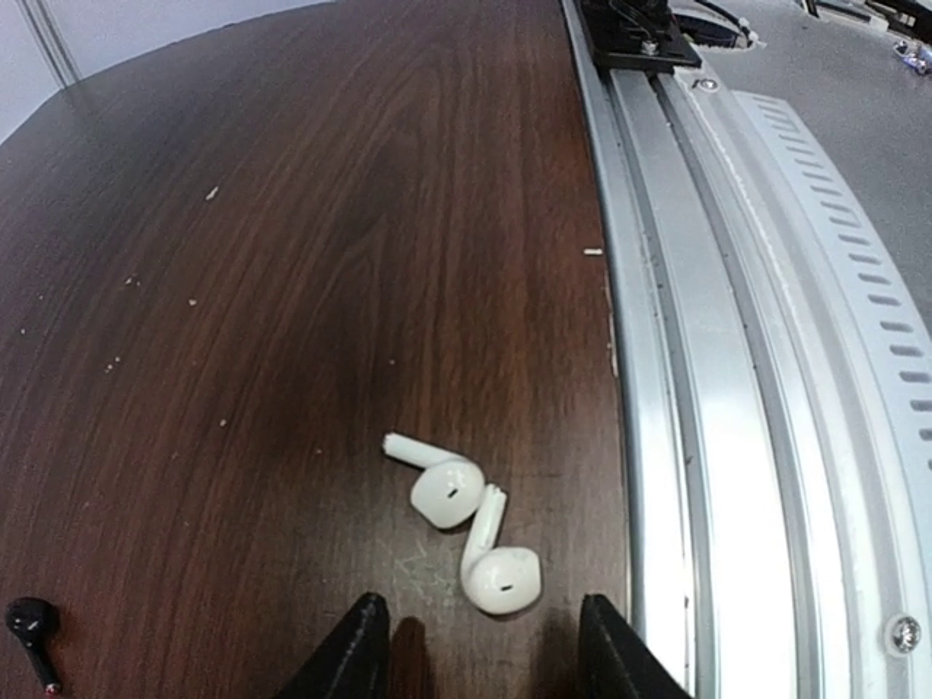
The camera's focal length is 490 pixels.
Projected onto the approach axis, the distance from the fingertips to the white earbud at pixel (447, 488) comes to 3 centimetres.
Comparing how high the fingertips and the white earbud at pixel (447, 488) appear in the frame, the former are lower.
